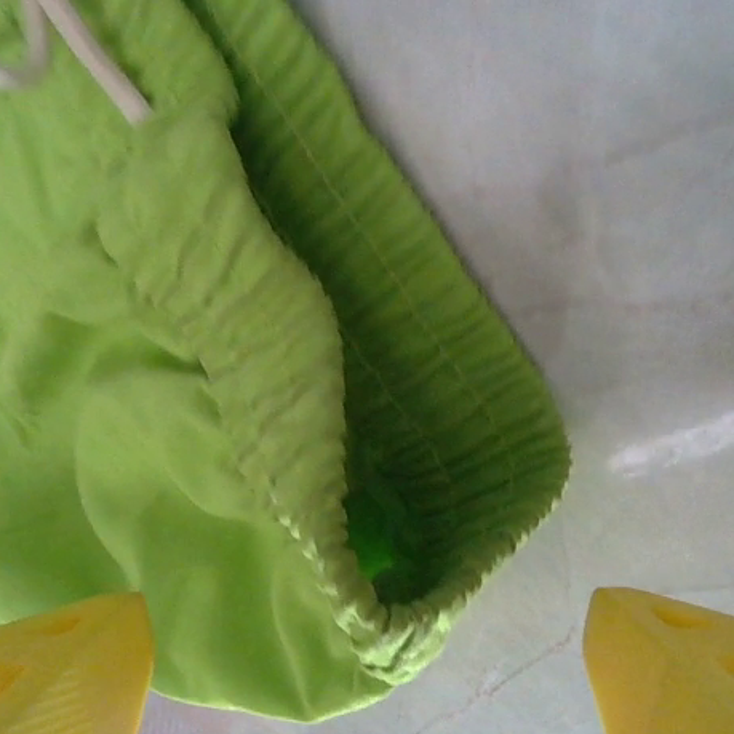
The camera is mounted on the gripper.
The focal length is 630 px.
**Which way does the white drawstring at (37, 47) travel if it's shoved inward, toward the photo's middle, left or right?**
right

**Were the white drawstring at (37, 47) swapped with the elastic waistband at (445, 480), would the white drawstring at (37, 47) move toward the right side of the frame?**
yes

